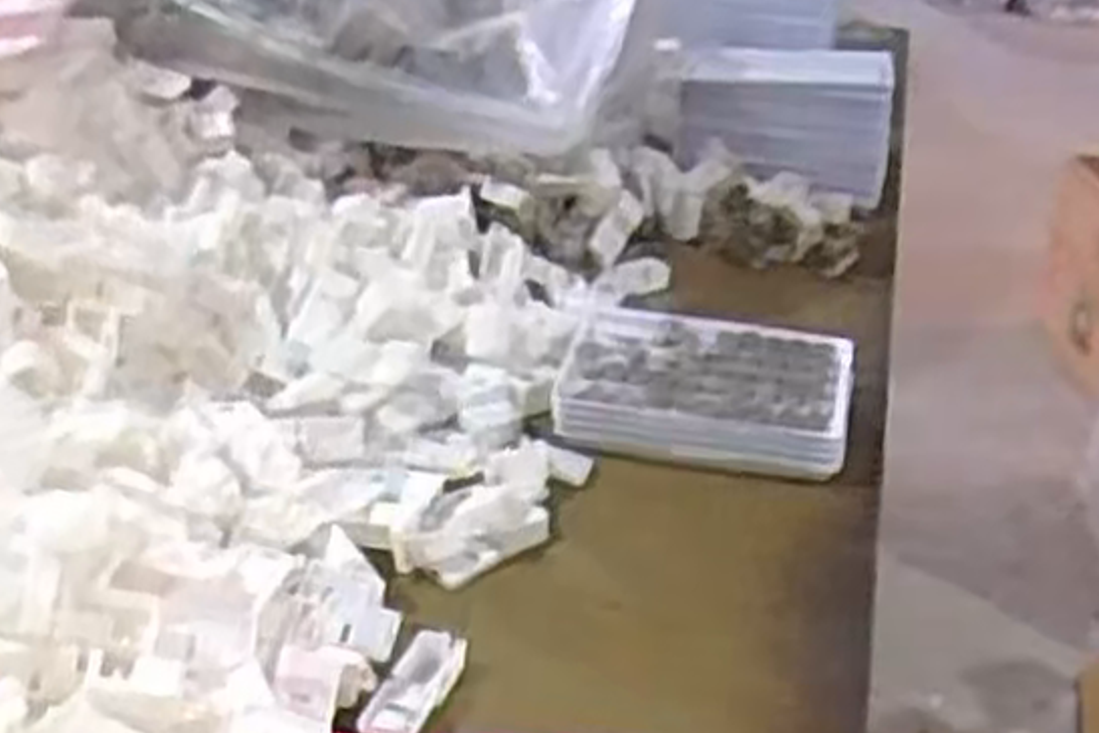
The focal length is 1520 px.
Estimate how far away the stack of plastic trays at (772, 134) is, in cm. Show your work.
Endpoints: (675, 129), (892, 129)
True size ~ 13.5 cm
Size in the image = 892 - 675 = 217 px
Depth = focal length * true size / size in the image = 1520 * 13.5 / 217 = 94.6 cm
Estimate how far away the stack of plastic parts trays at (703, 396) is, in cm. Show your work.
Endpoints: (556, 378), (849, 418)
True size ~ 13.7 cm
Size in the image = sqrt((849 - 556)**2 + (418 - 378)**2) = 296 px
Depth = focal length * true size / size in the image = 1520 * 13.7 / 296 = 70.4 cm
